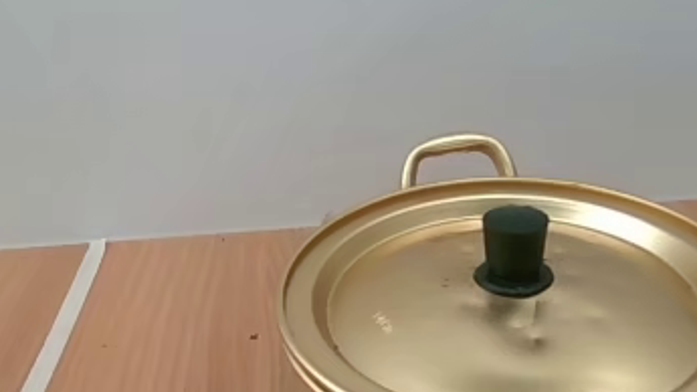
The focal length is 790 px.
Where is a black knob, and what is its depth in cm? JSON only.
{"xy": [516, 271], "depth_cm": 26.9}
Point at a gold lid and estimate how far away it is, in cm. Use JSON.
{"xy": [649, 322], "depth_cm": 25.7}
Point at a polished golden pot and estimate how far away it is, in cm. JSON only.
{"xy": [524, 350], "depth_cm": 24.8}
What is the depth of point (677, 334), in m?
0.25
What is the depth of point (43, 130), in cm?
46.0
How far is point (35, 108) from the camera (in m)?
0.45
